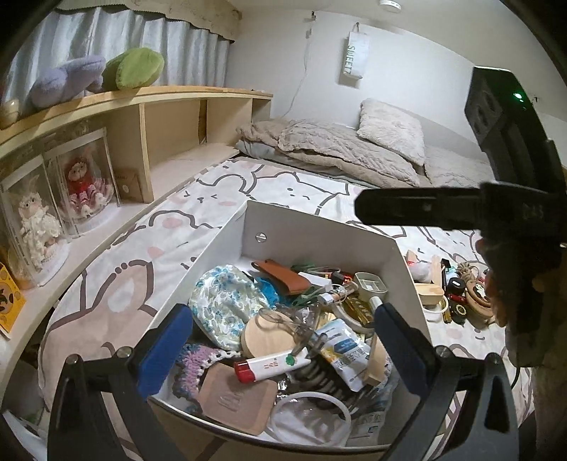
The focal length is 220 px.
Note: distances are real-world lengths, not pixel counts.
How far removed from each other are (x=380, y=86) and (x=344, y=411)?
1425mm

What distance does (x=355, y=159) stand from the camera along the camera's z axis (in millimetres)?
847

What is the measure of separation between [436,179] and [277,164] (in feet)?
2.617

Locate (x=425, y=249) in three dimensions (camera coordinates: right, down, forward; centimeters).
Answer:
(41.8, 1.8, 52.9)

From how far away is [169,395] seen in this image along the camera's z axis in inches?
5.76

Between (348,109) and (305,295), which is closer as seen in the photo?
(305,295)

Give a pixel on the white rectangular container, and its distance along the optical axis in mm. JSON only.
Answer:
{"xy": [320, 235], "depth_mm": 356}

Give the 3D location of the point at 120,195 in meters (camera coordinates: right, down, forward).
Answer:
(-0.418, -0.122, 0.442)

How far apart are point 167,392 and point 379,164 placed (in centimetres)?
101.0

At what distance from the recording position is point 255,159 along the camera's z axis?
35.60 inches

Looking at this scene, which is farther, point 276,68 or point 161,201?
point 276,68

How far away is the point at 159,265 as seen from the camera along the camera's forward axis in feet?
1.074

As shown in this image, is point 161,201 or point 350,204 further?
point 350,204

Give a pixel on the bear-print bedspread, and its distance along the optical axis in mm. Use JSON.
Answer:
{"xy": [117, 283], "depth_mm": 274}

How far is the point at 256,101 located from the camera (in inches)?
44.66

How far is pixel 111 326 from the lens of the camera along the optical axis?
0.723 ft

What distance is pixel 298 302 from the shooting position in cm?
30.5

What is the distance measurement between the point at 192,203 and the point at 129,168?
0.192 metres

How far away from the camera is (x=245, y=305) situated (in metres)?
0.248
